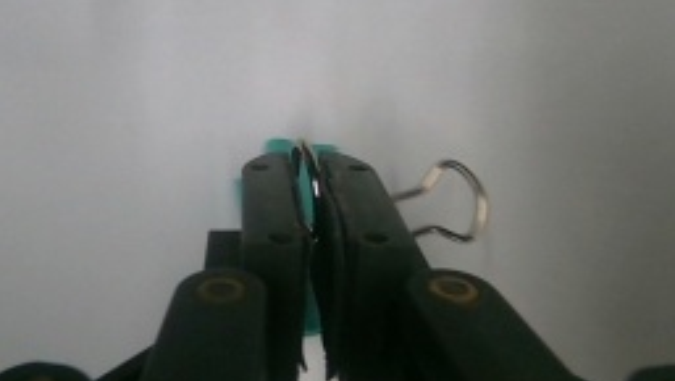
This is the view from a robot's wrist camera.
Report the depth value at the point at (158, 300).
0.147 meters
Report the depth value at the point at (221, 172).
0.147 meters
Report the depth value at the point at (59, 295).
0.146 meters
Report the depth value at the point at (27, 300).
0.145 meters
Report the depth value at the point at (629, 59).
0.152 meters
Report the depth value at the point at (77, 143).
0.145 meters
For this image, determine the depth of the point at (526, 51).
0.150 meters
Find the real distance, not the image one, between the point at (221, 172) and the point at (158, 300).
0.038 meters
